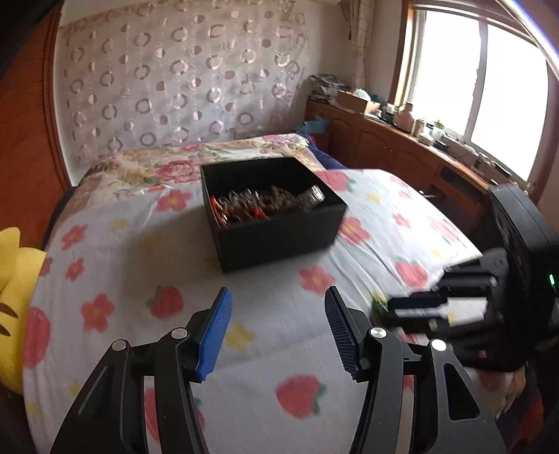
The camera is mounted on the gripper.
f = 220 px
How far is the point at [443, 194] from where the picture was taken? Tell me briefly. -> The z-distance from the camera to the point at [443, 194] is 1.009 meters.
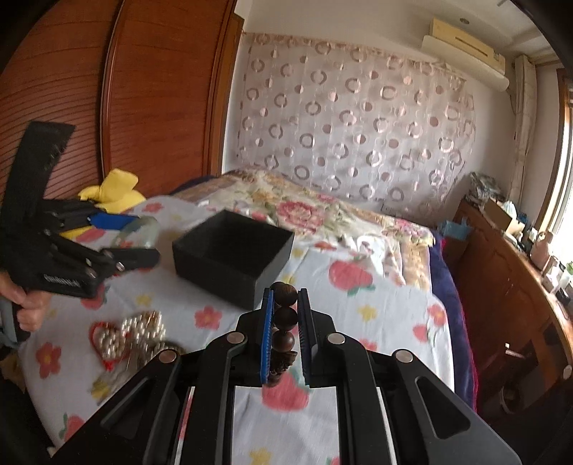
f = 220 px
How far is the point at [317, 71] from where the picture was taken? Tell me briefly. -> The z-distance from the camera to the point at [317, 71] is 1.552 meters.
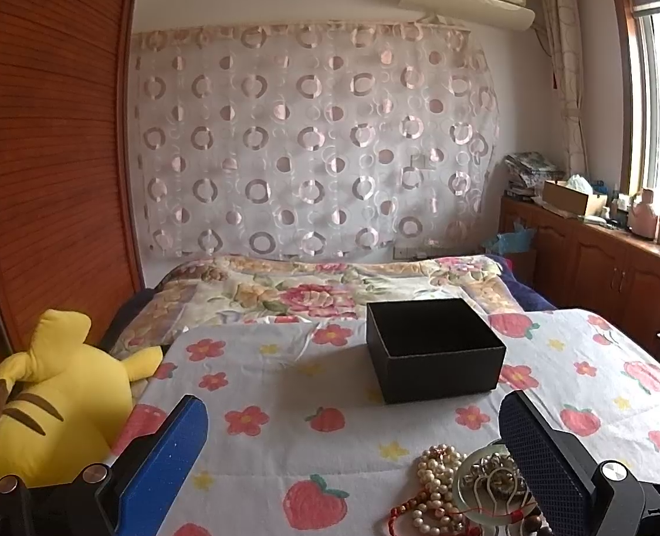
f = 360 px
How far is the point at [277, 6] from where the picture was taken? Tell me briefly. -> The z-distance from the camera to the point at [277, 6] is 1.768 meters.
